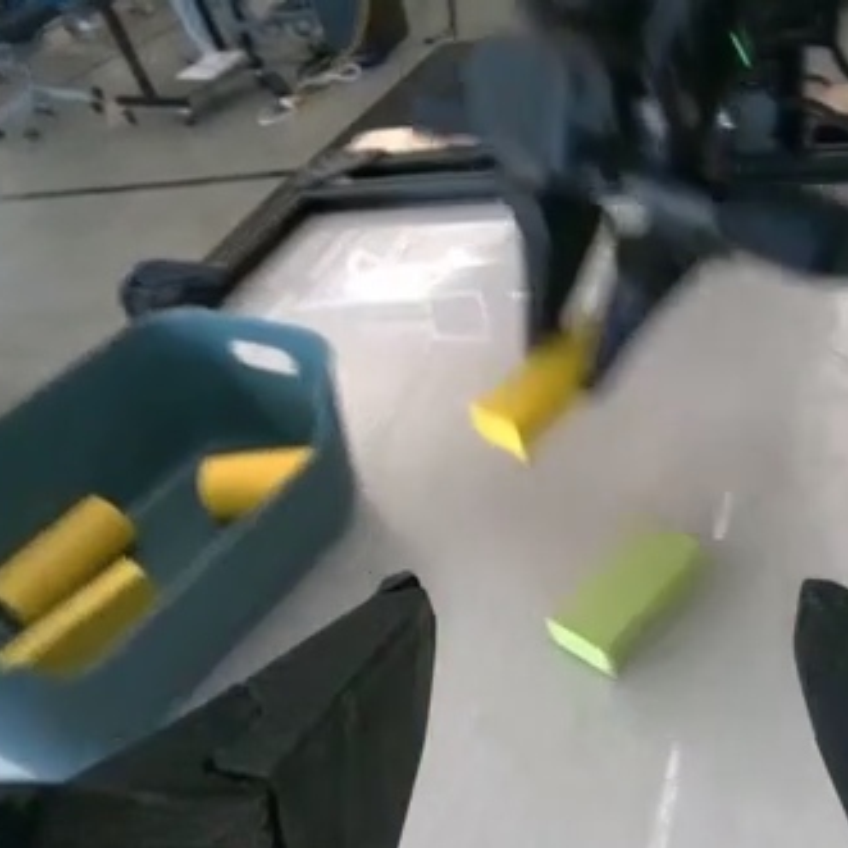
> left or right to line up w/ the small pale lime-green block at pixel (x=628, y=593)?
I'd say right.
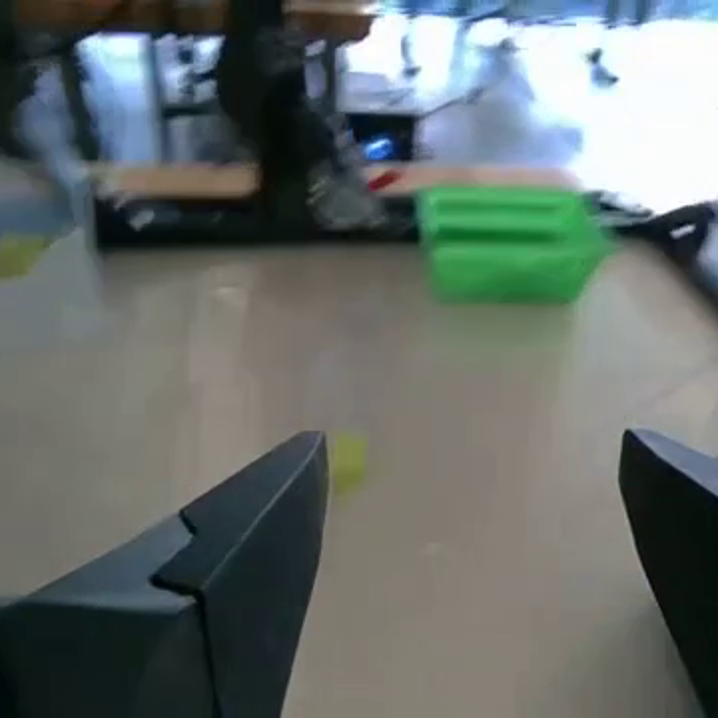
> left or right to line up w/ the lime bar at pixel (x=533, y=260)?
I'd say right.
